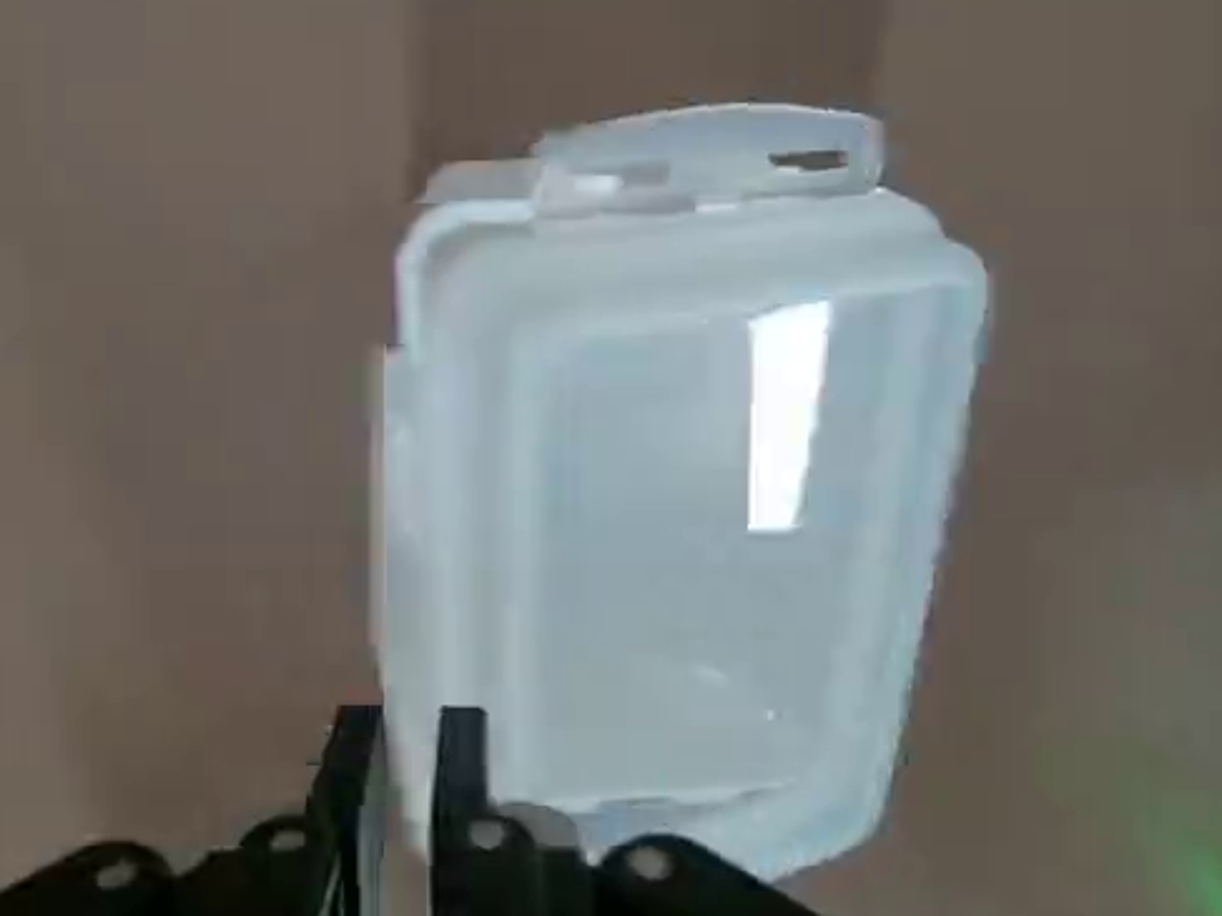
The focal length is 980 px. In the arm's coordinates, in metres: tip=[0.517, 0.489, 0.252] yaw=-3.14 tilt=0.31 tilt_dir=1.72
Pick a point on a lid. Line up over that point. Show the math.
Lid: at (681, 367)
Going straight down, the gripper lands at: (418, 420)
Offset right in the picture ≈ 0.087 m
Offset up in the picture ≈ -0.008 m (as if seen from straight overhead; perspective puts the point's pixel above the landing spot)
Picture right, in the arm's axes = (cos(yaw), sin(yaw)) = (cos(-3.14), sin(-3.14)) = (-1.000, -0.002)
Picture up, in the arm's axes = (-sin(yaw), cos(yaw)) = (0.002, -1.000)
Move = offset right × picture right + offset up × picture up = 0.087 × (-1.000, -0.002) + (-0.008) × (0.002, -1.000) = (-0.087, 0.008) m
Target = tip + move = (0.517, 0.489) + (-0.087, 0.008) = (0.430, 0.497) m
Length of the move = √((-0.087)² + 0.008²) = 0.087 m
Lined up already (within 0.02 m)? 0.087 ≥ 0.02, so no
